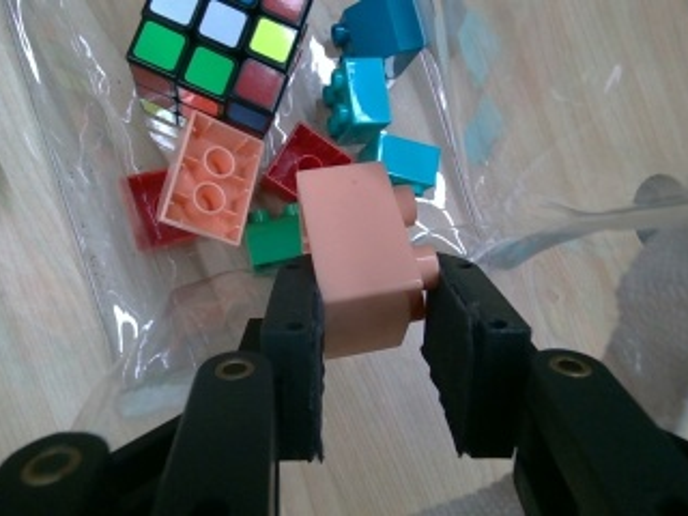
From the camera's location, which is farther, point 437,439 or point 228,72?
point 437,439

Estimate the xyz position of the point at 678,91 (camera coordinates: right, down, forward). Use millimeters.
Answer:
(219, -110, 309)

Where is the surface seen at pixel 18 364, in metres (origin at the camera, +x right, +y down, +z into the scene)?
(-0.140, 0.046, 0.197)

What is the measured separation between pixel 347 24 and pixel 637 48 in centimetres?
20.0

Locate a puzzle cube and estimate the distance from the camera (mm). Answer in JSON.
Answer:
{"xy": [216, 54], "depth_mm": 171}

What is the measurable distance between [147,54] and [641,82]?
29.7 cm

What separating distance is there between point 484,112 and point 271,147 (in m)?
0.124

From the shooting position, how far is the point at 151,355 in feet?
0.692

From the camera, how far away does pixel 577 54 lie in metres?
0.287

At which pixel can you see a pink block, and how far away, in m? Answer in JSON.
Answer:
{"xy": [362, 259], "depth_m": 0.094}

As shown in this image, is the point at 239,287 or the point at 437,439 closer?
the point at 239,287

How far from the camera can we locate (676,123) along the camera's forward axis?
307 mm

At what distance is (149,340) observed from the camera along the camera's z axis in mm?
211

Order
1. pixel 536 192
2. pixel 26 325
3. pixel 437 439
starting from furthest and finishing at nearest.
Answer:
pixel 536 192 > pixel 437 439 > pixel 26 325

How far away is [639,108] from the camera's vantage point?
299 mm

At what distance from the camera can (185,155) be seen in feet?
0.594

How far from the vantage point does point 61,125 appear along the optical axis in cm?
20.6

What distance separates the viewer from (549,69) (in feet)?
0.922

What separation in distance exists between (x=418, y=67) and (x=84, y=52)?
16.6cm
